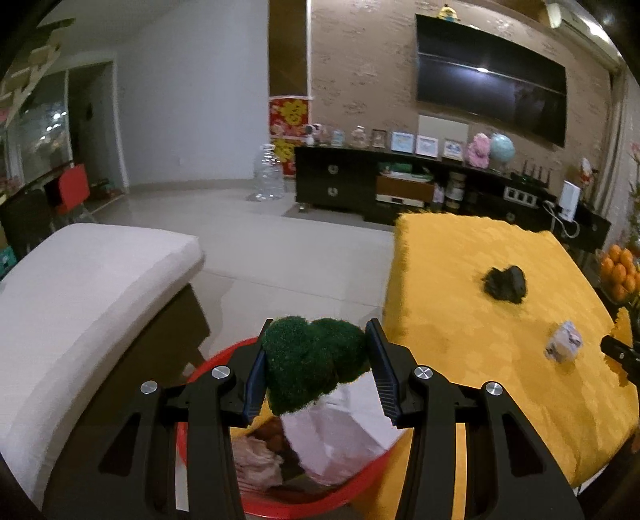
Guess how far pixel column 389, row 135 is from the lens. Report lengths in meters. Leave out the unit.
1.25

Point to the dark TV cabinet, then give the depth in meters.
column 353, row 179, 1.37 m

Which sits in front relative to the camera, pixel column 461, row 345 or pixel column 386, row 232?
pixel column 461, row 345

